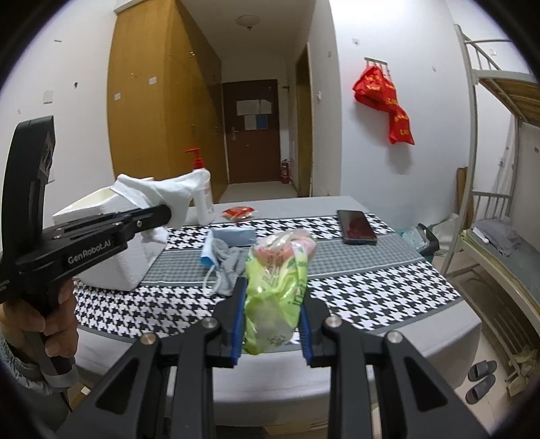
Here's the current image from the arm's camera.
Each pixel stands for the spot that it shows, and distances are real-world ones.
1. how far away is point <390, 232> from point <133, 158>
~177 centimeters
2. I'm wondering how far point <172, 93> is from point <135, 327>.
~177 centimeters
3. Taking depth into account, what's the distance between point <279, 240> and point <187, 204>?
~10 centimeters
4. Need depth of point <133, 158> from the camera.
~134 centimeters
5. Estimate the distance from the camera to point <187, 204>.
~17 centimeters
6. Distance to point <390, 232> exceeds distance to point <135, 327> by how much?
~21 centimeters
